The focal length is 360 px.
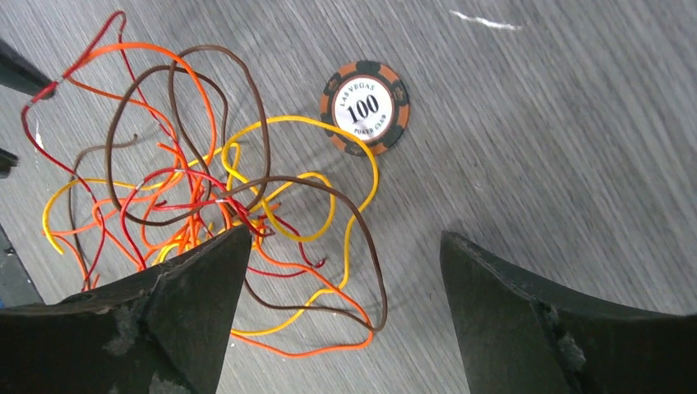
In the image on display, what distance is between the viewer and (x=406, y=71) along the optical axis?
0.473 feet

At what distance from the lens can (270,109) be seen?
6.76 inches

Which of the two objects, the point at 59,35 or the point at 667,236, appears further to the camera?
the point at 59,35

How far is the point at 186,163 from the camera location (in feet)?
0.640

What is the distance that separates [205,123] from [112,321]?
142 mm

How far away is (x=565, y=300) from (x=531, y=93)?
0.083m

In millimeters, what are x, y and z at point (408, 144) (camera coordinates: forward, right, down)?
(150, 25, -23)

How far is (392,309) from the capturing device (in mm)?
170

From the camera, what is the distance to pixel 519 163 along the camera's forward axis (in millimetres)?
136

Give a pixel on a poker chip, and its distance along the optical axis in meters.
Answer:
(363,107), 0.151 meters

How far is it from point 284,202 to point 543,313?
13.2 centimetres

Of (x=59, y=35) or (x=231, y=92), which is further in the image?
(x=59, y=35)

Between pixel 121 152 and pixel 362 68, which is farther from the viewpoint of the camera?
pixel 121 152

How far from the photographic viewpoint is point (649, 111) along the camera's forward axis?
0.385 ft

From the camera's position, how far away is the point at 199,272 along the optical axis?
10.2 centimetres

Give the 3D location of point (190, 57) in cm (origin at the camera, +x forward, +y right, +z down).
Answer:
(18.3, -8.3, -7.3)

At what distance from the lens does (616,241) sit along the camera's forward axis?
0.129 metres
